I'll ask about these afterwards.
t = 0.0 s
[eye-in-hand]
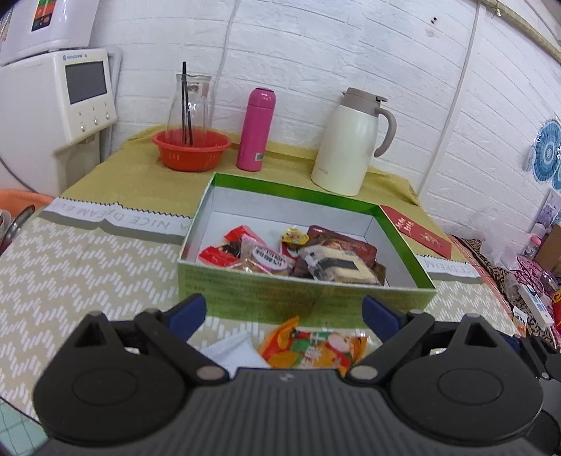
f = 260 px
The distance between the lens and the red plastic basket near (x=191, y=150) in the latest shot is 18.7 inches.
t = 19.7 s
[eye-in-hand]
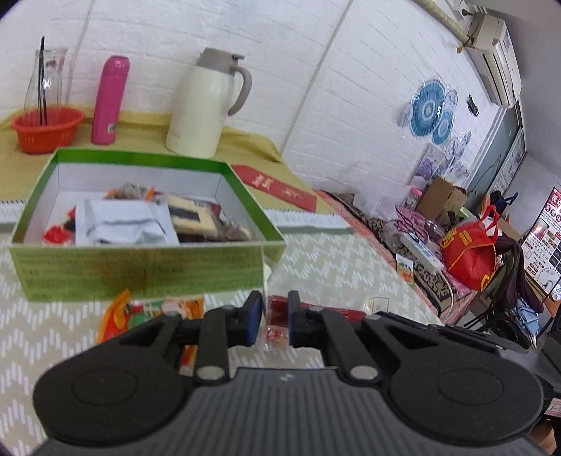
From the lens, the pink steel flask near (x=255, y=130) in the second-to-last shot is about 22.2 inches away.
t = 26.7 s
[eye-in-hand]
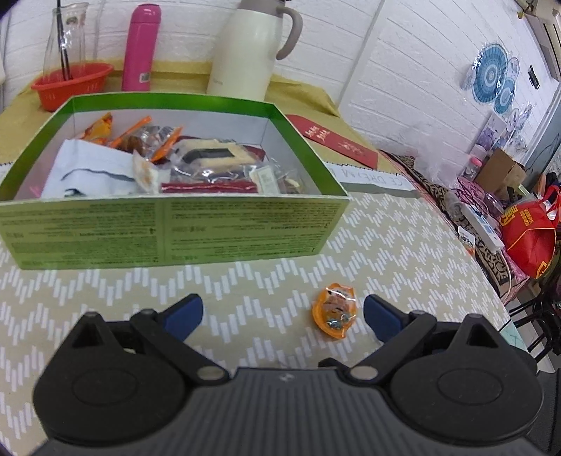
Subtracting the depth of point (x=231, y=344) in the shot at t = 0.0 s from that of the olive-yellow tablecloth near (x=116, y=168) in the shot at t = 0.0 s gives 9.8 inches.
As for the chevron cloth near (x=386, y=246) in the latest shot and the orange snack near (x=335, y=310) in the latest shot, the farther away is the chevron cloth.
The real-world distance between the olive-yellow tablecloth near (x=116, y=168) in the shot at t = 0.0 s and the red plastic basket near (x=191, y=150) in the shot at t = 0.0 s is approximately 7.2 inches.
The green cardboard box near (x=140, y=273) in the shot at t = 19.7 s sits 8.0 inches from the camera.
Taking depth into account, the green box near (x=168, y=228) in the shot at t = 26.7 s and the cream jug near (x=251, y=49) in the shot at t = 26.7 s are 17.1 inches apart.
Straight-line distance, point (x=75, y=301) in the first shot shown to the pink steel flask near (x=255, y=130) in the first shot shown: 19.6 inches.
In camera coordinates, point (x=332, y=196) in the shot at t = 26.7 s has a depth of 7.7 inches.
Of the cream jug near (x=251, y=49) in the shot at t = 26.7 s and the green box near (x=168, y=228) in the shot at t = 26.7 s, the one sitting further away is the cream jug.
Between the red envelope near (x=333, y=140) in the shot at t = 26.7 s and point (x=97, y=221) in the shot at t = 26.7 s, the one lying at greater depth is the red envelope near (x=333, y=140) in the shot at t = 26.7 s.
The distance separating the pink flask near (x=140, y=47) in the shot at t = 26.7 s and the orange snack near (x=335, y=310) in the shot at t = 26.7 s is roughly 21.7 inches.
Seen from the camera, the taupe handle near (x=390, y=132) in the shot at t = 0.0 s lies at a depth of 20.5 inches.
